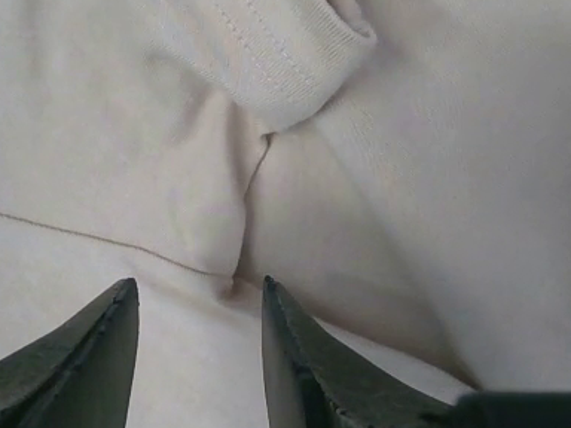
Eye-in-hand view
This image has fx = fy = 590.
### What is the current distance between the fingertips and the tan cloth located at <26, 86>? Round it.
9 cm

